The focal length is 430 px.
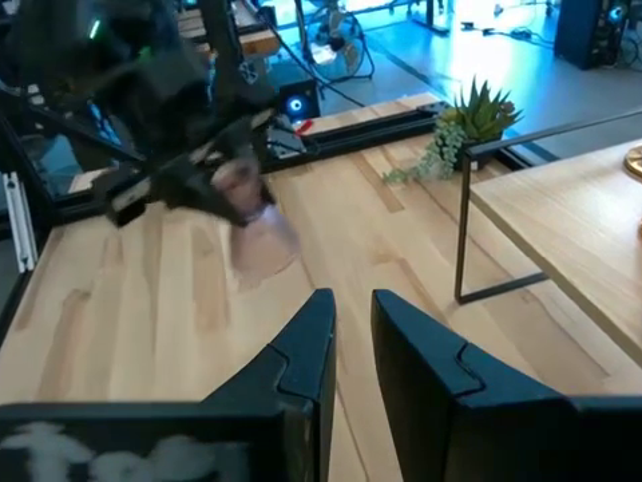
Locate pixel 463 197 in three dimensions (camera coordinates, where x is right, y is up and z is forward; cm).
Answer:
(12.7, 3.9, 38.9)

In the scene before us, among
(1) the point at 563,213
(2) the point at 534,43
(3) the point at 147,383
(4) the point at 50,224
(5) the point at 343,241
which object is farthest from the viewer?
(2) the point at 534,43

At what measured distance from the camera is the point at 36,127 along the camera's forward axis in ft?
2.081

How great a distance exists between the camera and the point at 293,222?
2.076 feet

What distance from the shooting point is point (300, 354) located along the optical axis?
7.1cm

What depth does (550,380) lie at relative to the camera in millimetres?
385

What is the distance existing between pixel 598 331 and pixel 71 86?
0.518 m

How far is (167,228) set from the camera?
2.188 feet

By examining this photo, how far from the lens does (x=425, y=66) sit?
3588 millimetres

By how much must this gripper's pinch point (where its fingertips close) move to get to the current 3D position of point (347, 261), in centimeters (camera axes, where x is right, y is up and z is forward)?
(2.3, -0.8, 44.1)

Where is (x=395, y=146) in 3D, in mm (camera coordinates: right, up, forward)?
(132, 168, 775)

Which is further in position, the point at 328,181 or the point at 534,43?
the point at 534,43

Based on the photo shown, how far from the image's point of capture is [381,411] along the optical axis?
0.386 meters

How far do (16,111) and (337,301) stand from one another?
1.740ft

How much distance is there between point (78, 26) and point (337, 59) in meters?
3.446

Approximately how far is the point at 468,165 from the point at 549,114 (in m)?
2.658

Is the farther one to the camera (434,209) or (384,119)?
(384,119)

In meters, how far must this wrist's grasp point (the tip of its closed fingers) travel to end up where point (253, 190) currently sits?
0.267

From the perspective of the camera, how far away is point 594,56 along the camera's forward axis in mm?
3013

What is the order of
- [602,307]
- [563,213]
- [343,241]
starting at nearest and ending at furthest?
[602,307] → [563,213] → [343,241]

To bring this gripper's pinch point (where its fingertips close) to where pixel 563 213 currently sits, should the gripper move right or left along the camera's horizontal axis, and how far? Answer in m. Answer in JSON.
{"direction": "right", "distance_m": 0.179}

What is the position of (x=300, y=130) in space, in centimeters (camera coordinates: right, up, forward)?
(-4.0, 21.2, 83.6)

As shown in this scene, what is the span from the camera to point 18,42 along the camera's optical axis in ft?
1.057

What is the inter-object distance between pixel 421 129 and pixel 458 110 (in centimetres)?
15.2

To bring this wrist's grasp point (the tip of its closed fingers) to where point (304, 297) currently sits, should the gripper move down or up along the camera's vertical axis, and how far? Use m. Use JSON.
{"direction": "down", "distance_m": 0.049}

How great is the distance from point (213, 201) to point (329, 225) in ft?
0.908

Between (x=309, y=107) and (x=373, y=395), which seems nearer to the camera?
(x=373, y=395)
